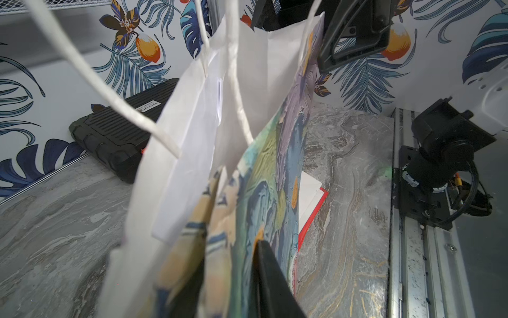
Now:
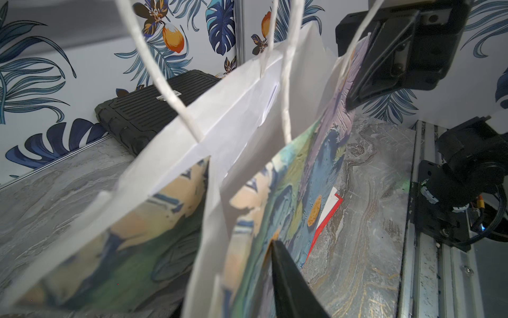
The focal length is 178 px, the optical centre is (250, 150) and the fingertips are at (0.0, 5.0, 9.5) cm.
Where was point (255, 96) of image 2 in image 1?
[207, 96]
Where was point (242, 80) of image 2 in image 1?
[193, 82]
